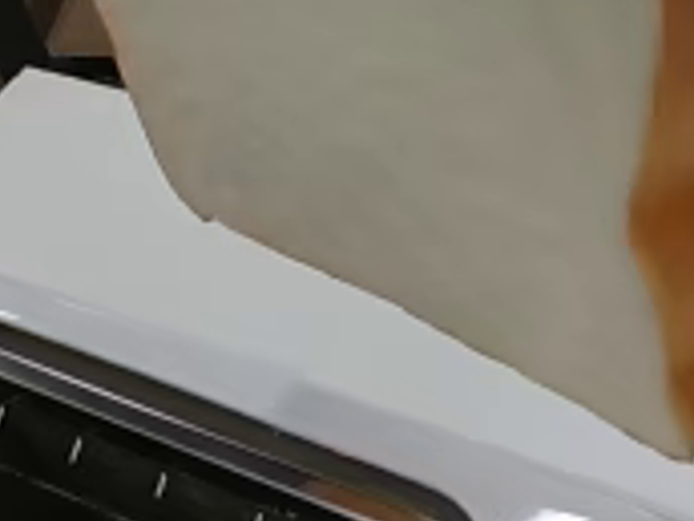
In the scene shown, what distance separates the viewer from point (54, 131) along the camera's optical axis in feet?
2.365

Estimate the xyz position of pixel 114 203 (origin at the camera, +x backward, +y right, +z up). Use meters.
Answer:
(-0.666, -0.127, 0.031)

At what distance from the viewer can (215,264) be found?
2.031ft

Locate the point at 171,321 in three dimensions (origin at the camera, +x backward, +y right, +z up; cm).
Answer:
(-60.0, -8.7, -3.0)

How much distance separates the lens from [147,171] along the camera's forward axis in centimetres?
67.9

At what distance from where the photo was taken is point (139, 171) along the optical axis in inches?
26.76

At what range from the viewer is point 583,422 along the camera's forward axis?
0.512 meters

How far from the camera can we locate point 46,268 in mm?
643

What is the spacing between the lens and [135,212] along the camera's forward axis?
2.161 ft

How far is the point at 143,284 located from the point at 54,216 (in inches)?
3.33

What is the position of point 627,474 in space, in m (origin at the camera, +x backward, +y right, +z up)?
(-0.492, 0.110, -0.085)

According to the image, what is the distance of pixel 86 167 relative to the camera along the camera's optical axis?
692mm

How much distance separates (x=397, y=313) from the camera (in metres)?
0.575
